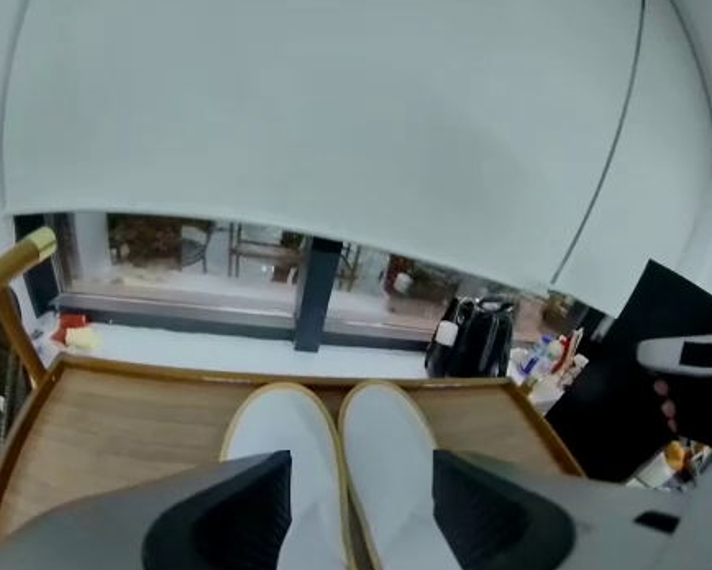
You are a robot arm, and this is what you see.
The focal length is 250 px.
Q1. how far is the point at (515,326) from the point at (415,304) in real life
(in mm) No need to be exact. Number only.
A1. 735

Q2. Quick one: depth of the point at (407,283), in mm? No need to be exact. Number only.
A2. 1068

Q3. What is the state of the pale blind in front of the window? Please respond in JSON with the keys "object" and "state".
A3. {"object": "blind", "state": "partly lowered"}

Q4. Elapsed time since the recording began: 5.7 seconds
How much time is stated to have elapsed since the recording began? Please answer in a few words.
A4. 5.7 seconds

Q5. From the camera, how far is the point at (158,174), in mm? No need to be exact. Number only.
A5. 431

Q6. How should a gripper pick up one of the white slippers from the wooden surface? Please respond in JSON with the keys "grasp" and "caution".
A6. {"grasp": "Close the jaws gently on the two sides of a single slipper and lift it straight up.", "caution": "Avoid catching the neighbouring slipper, which lies right beside it."}

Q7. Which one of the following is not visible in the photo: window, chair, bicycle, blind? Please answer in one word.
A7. Bicycle

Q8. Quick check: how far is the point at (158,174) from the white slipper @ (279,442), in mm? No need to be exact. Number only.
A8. 569

